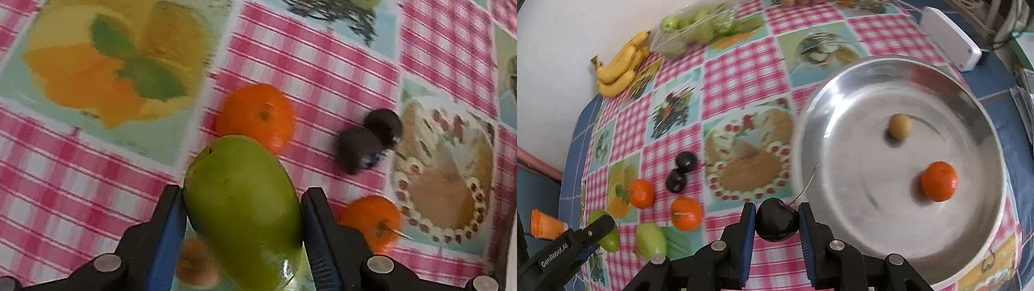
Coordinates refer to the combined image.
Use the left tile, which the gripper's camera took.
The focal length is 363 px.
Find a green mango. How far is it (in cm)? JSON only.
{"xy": [246, 218], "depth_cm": 9.7}
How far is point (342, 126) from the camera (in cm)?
21.8
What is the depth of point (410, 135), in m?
0.231
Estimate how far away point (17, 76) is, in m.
0.175
